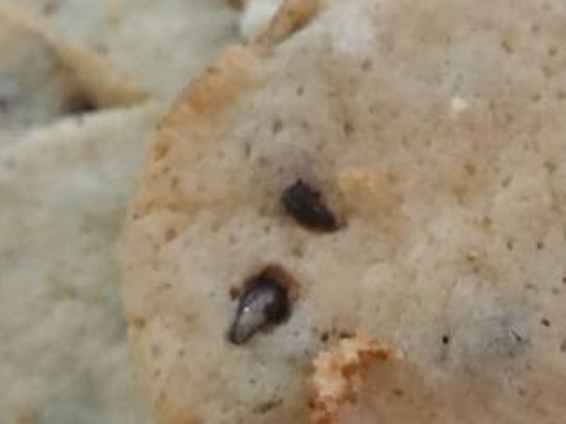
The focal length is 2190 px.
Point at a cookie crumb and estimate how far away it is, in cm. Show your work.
Pixel: (343, 375)
Endpoints: (311, 421), (371, 337)
Size in pixels = sqrt((371 - 311)^2 + (421 - 337)^2) = 103 px
Actual size ≈ 1.0 cm
Depth = focal length * actual size / size in pixels = 2190 * 1.0 / 103 = 21.3 cm
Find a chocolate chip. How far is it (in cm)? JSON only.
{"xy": [259, 304], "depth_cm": 22.0}
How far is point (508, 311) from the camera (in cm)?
22.1
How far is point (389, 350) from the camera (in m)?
0.217
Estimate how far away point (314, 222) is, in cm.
22.4
